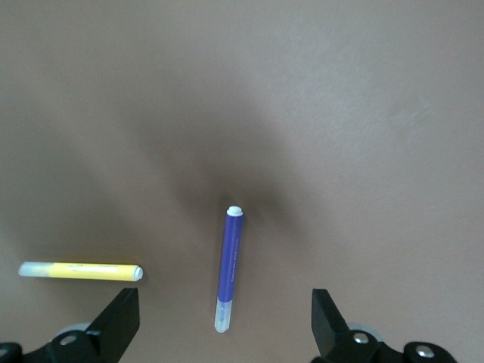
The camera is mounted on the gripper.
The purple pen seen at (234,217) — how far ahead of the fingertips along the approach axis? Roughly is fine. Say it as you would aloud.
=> One hundred nine millimetres
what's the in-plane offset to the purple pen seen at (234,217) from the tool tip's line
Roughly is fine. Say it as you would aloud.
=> Right by one millimetre / up by twenty-three millimetres
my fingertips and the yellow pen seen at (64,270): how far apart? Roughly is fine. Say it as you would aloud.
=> Two hundred twenty-nine millimetres
